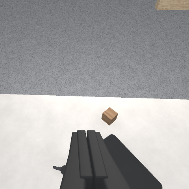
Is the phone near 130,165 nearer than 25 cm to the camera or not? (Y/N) N
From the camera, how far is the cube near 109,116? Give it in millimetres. 446 mm
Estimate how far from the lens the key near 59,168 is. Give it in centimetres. 36.7 cm
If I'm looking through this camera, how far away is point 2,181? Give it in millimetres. 334 mm
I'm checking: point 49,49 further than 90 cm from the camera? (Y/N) Y
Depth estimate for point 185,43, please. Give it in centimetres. 231.3 cm
